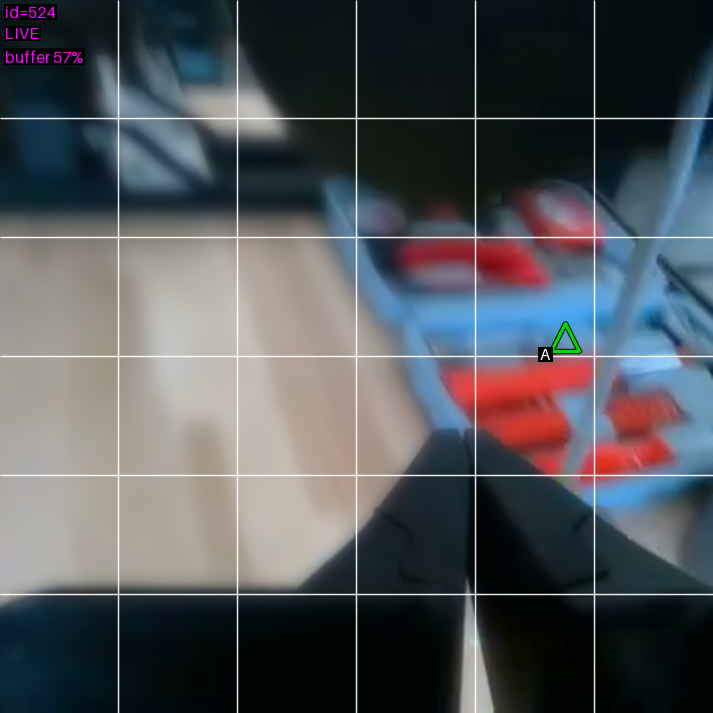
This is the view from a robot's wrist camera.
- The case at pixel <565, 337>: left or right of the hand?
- right
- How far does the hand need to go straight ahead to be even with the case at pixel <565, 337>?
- roughly 24.1 centimetres
